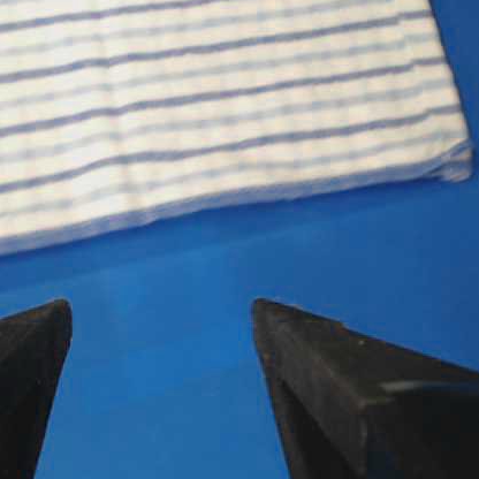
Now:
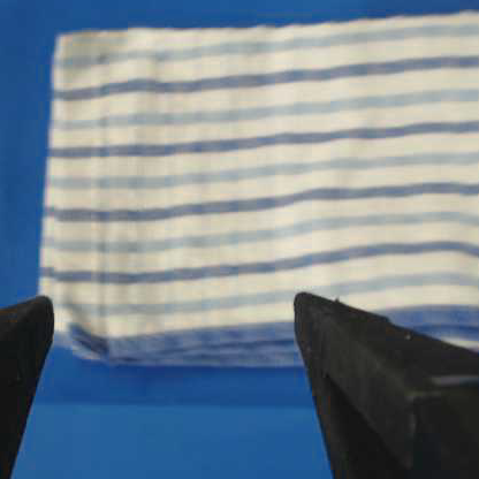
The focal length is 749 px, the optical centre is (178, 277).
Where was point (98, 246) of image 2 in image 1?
out of view
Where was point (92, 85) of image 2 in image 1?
out of view
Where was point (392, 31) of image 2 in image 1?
out of view
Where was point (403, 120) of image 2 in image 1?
out of view
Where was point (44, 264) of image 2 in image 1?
out of view
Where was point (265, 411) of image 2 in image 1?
out of view
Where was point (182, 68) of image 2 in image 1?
out of view
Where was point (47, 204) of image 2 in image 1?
out of view
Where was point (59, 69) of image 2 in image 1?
out of view
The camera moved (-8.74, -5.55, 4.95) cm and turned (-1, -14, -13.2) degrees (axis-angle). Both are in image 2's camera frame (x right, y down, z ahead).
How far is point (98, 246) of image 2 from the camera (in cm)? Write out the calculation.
In image 1: out of view, so can't triangulate
Depth ≈ 29.5 cm
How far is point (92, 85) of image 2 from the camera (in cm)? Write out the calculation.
In image 1: out of view, so can't triangulate
Depth ≈ 31.4 cm
